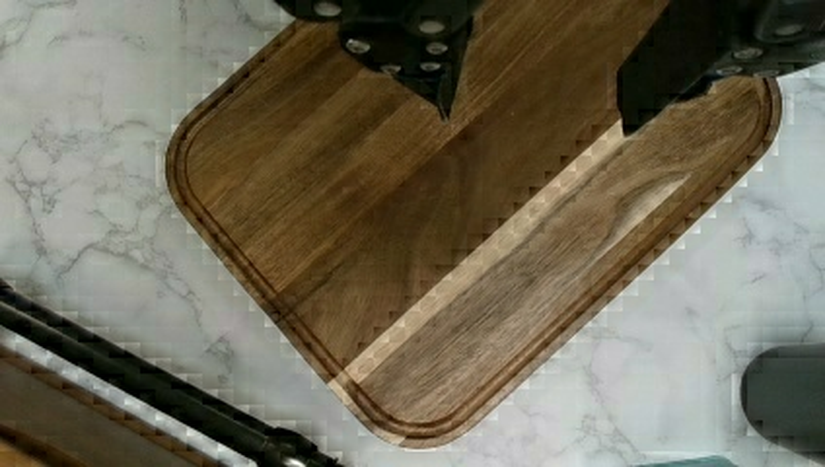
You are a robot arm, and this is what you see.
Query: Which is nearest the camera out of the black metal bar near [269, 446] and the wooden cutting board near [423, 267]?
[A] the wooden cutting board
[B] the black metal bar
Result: B
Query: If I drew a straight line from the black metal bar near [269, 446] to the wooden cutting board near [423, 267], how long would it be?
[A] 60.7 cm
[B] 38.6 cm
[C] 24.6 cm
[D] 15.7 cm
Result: D
